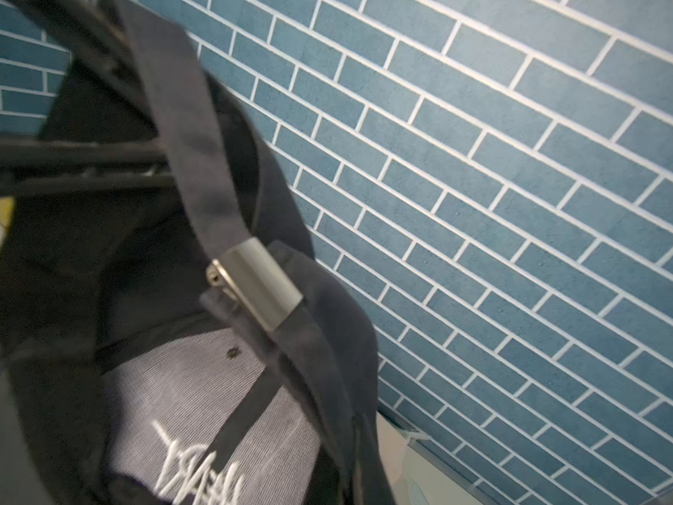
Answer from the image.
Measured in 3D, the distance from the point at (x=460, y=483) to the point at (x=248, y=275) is six hundred twenty-nine millimetres.
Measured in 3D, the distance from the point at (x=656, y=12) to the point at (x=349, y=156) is three hundred sixty-three millimetres.
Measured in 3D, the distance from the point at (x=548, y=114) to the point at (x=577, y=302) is two hundred thirty-five millimetres.
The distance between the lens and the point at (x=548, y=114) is three hundred sixty millimetres.
